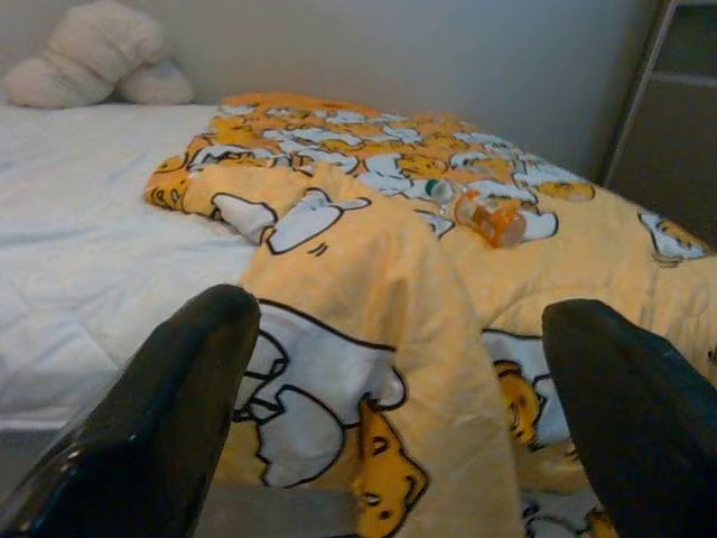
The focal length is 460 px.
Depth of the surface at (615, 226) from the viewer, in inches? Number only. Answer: 28.5
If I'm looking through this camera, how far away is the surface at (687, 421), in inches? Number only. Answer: 2.4
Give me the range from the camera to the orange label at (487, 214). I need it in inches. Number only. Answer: 25.4
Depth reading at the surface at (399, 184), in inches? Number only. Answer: 32.7
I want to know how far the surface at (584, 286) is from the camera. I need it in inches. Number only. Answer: 22.4
